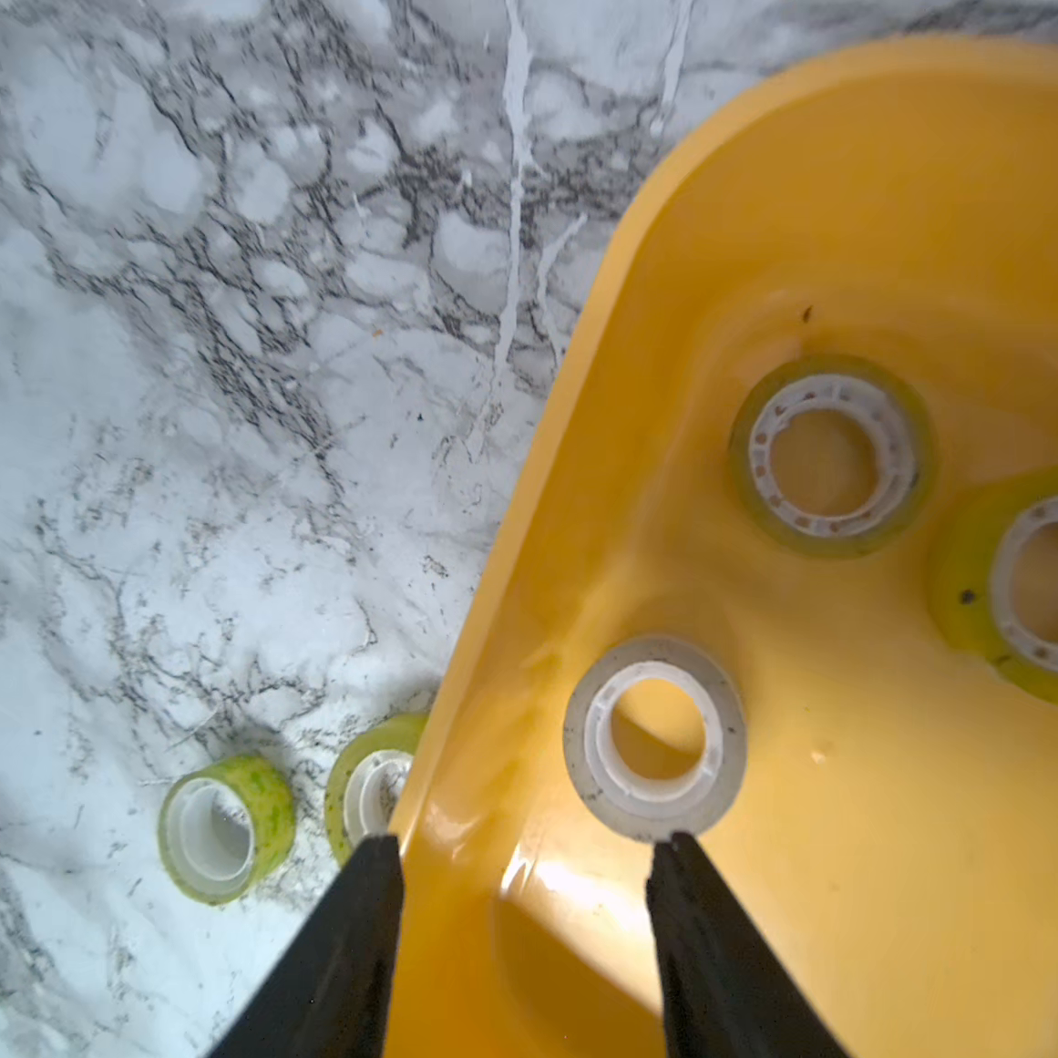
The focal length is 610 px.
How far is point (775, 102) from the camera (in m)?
0.103
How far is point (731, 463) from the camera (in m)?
0.150
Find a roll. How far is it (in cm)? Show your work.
Location: (641, 808)
Opposite edges: (565, 753), (745, 724)
Size in the image = √((745 - 565)² + (753 - 724)²) = 182 px
True size ≈ 4.5 cm
Distance from the camera = focal length · true size / size in the image = 610 · 4.5 / 182 = 15.1 cm
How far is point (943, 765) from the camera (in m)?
0.150
